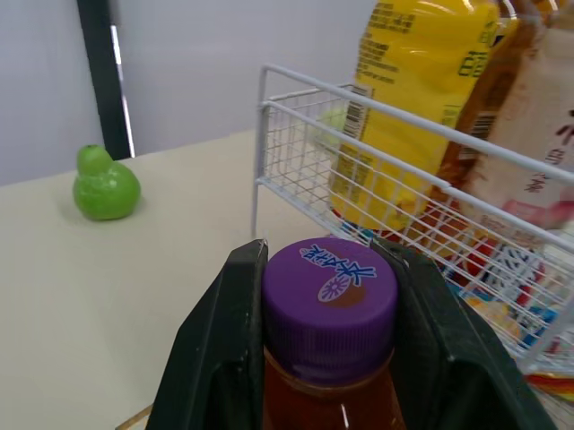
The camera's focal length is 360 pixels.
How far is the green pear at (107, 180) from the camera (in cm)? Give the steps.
Actual size ≈ 7.7 cm
Edge pixels: (107, 152), (107, 219)
Apparent size = 219 - 152 = 67 px
Depth = focal length * actual size / apparent size = 360 * 7.7 / 67 = 41.4 cm
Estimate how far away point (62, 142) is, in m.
0.629
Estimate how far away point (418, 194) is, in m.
0.193
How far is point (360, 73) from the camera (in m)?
0.203
